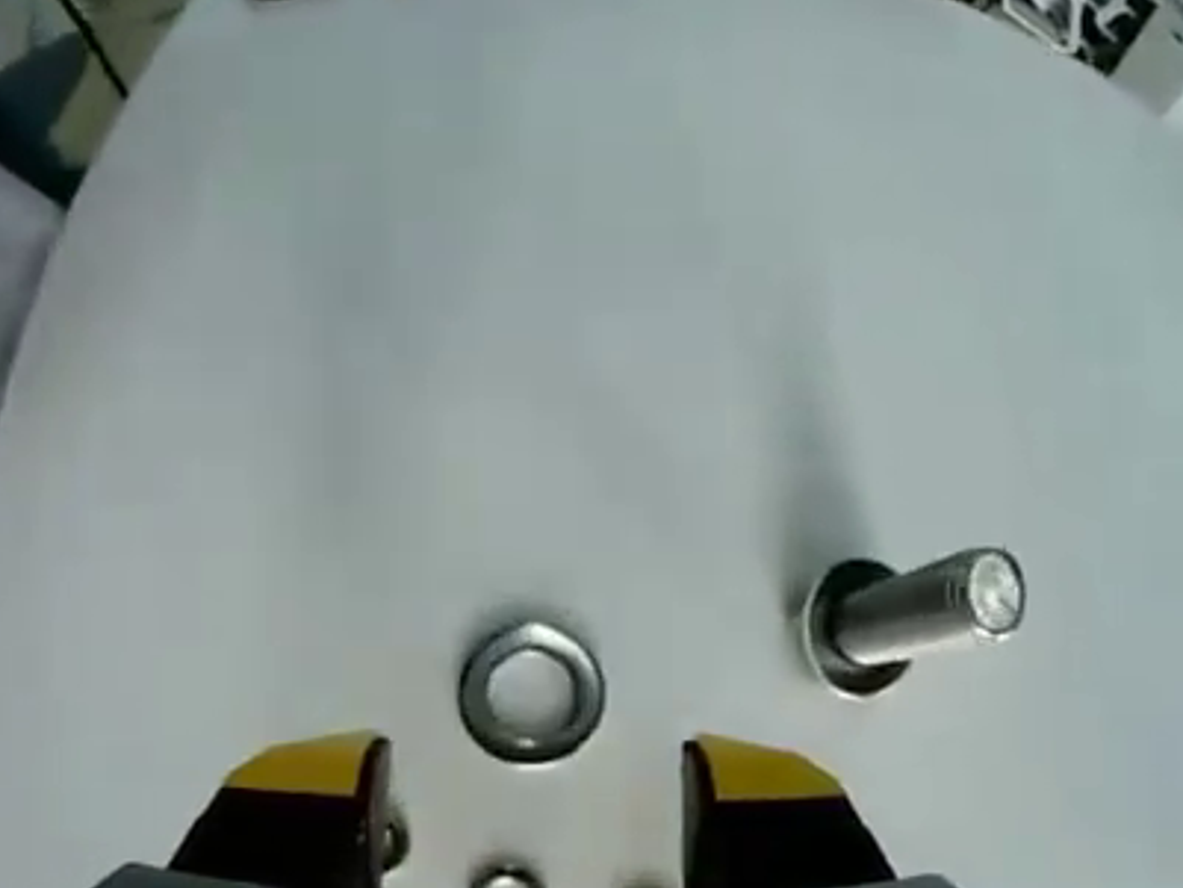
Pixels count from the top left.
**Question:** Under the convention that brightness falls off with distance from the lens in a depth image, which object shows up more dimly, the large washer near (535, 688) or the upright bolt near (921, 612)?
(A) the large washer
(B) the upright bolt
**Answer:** A

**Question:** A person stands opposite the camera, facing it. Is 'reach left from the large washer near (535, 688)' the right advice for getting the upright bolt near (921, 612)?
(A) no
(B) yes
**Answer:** B

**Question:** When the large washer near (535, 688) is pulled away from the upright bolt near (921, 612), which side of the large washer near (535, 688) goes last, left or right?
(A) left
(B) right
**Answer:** B

